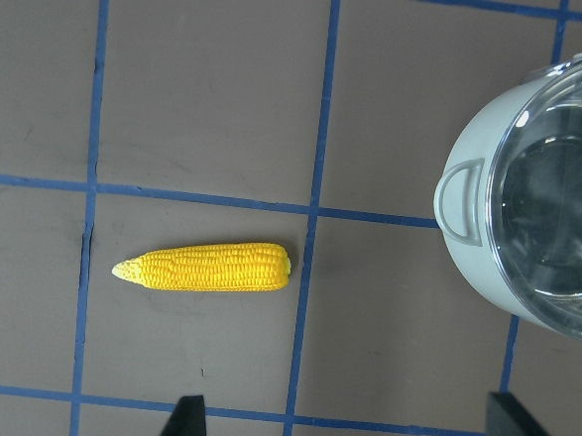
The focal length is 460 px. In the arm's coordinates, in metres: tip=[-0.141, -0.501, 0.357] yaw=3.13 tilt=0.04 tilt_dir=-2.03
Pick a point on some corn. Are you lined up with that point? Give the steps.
Corn: at (247, 267)
Spot straight below the gripper: (312, 270)
Offset right in the picture ~ -0.066 m
Offset up in the picture ~ 0.011 m
Picture right, in the arm's axes = (cos(yaw), sin(yaw)) = (cos(3.13), sin(3.13)) = (-1.000, 0.012)
Picture up, in the arm's axes = (-sin(yaw), cos(yaw)) = (-0.012, -1.000)
Move = offset right * picture right + offset up * picture up = -0.066 * (-1.000, 0.012) + 0.011 * (-0.012, -1.000) = (0.066, -0.012) m
New position = tip + move = (-0.141, -0.501) + (0.066, -0.012) = (-0.075, -0.513) m
Length of the move = sqrt(0.066**2 + (-0.012)**2) = 0.067 m
Lined up (within 0.02 m)? 0.067 >= 0.02, so no
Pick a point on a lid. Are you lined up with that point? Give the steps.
Lid: at (553, 210)
Spot straight below the gripper: (312, 270)
Offset right in the picture ~ 0.242 m
Offset up in the picture ~ 0.063 m
Picture right, in the arm's axes = (cos(yaw), sin(yaw)) = (cos(3.13), sin(3.13)) = (-1.000, 0.012)
Picture up, in the arm's axes = (-sin(yaw), cos(yaw)) = (-0.012, -1.000)
Move = offset right * picture right + offset up * picture up = 0.242 * (-1.000, 0.012) + 0.063 * (-0.012, -1.000) = (-0.243, -0.060) m
New position = tip + move = (-0.141, -0.501) + (-0.243, -0.060) = (-0.384, -0.561) m
Length of the move = sqrt((-0.243)**2 + (-0.060)**2) = 0.250 m
Lined up (within 0.02 m)? 0.250 >= 0.02, so no
